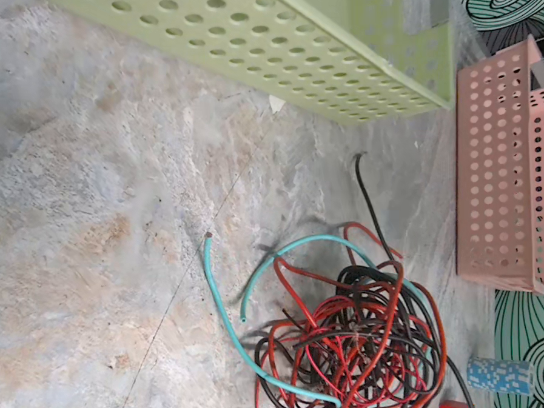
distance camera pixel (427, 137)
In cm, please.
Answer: ~52.6 centimeters.
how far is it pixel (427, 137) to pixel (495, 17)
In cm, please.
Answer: ~35.9 centimeters.
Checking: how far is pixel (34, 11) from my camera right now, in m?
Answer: ~0.181 meters.
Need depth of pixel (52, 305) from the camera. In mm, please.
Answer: ~167 millimeters.
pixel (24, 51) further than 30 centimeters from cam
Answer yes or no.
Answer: No.
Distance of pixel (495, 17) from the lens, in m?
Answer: ~0.763 meters.
